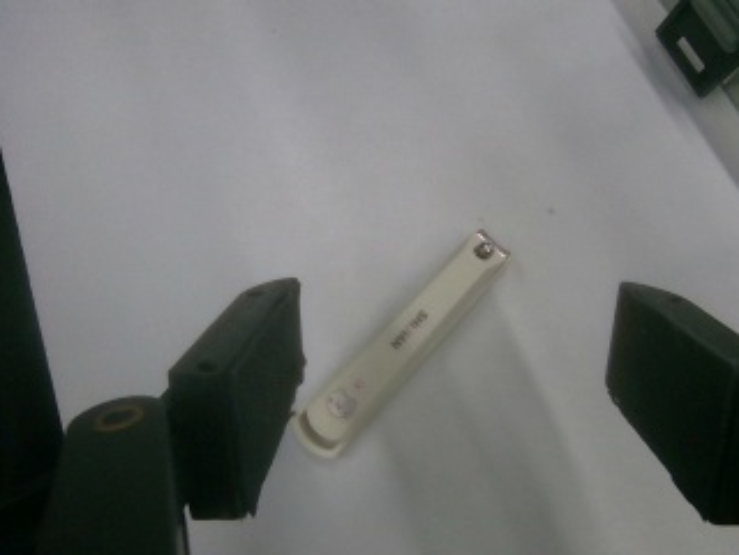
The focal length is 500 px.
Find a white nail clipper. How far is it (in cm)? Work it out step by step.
Position in the image: (368, 380)
Edges: (306, 447), (493, 243)
Apparent size = sqrt((493 - 306)^2 + (447 - 243)^2) = 277 px
Actual size ≈ 7.0 cm
Depth = focal length * actual size / apparent size = 500 * 7.0 / 277 = 12.6 cm
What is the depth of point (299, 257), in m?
0.142
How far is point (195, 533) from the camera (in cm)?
12.2
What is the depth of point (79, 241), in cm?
14.0
